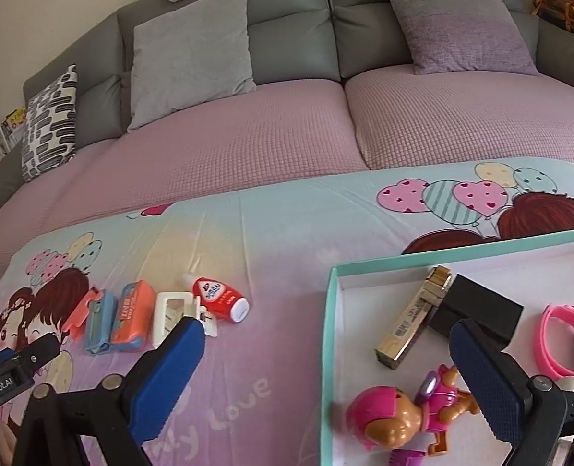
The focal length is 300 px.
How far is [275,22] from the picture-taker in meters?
0.742

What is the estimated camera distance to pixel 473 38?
52.0cm

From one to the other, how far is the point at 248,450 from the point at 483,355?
162 mm

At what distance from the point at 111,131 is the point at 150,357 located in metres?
1.133

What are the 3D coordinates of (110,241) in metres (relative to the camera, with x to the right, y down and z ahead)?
(-0.251, 0.011, 0.364)

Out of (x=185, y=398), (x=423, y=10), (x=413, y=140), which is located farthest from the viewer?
(x=423, y=10)

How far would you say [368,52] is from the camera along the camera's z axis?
0.711m

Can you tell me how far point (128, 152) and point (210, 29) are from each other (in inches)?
16.02

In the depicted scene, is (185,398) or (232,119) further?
(232,119)

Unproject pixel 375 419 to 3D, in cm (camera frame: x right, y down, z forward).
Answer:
(4.1, 9.4, 12.2)

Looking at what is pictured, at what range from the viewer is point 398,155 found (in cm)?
39.7

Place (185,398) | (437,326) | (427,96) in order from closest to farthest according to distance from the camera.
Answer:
1. (437,326)
2. (185,398)
3. (427,96)

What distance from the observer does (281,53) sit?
744mm

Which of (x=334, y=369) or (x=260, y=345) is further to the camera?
(x=260, y=345)

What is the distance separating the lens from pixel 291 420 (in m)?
0.167

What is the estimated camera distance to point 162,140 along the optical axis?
1.959 ft

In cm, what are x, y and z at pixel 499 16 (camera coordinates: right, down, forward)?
(57.0, -62.4, 49.5)

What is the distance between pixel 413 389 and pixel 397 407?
0.135ft

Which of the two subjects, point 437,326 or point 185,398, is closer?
point 437,326

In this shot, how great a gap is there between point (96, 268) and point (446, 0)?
95.2cm

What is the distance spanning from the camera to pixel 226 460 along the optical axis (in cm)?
15.3

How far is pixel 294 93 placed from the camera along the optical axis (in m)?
0.652

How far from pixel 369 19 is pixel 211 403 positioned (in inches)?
36.74
